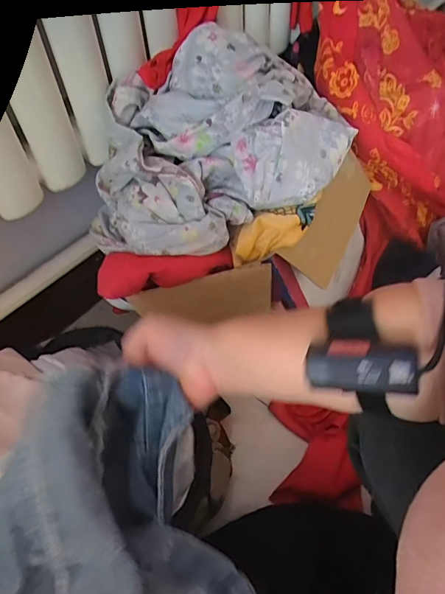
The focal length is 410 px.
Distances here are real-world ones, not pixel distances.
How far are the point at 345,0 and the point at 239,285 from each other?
56.2cm

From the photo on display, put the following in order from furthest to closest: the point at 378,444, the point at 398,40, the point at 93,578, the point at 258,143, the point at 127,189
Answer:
the point at 398,40 → the point at 127,189 → the point at 258,143 → the point at 378,444 → the point at 93,578

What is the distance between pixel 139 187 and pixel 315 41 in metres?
0.487

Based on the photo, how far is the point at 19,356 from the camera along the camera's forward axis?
624 mm

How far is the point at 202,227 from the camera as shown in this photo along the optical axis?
505 millimetres

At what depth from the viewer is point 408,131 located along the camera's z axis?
2.392 ft

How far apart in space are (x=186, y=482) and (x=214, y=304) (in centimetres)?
23.4

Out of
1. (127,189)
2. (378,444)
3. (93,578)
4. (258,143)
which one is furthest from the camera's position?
(127,189)

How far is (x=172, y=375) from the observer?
352 mm

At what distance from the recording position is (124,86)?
50.2 centimetres

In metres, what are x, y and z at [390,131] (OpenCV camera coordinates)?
(0.289, -0.285, 0.715)

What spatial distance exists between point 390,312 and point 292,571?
38.8 centimetres

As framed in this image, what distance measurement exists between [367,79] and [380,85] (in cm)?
5.7

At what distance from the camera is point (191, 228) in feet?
1.649

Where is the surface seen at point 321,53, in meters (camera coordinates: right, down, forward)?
(0.169, -0.416, 0.709)

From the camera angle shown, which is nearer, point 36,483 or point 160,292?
point 36,483

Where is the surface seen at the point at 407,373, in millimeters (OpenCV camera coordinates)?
(115, 47, 258)

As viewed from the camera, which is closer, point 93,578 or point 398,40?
point 93,578

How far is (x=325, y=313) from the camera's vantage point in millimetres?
321

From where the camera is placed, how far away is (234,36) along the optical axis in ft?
1.605

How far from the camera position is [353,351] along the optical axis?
26.9 centimetres

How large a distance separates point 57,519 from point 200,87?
44.7cm

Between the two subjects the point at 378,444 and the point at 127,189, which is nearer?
the point at 378,444
